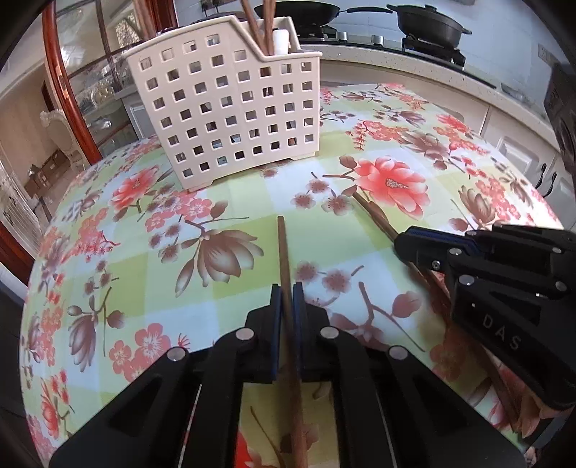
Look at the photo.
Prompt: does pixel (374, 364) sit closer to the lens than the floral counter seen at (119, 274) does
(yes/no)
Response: Yes

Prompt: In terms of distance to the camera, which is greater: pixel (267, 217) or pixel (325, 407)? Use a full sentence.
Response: Ranking pixel (267, 217) and pixel (325, 407) by depth, the farther comes out as pixel (267, 217).

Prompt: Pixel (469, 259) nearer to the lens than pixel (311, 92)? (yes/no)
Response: Yes

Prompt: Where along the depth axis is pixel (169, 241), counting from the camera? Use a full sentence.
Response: By my estimate, pixel (169, 241) is 6.6 in from the camera.

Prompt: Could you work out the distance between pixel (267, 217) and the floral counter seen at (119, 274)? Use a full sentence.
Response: Measured in 3D, the distance from pixel (267, 217) to the floral counter seen at (119, 274) is 5.5 in.

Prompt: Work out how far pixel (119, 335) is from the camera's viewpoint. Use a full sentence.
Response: The z-distance from the camera to pixel (119, 335) is 4.6 in.

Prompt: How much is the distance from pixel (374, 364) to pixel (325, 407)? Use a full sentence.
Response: The 3D distance between pixel (374, 364) and pixel (325, 407) comes to 2.1 in.

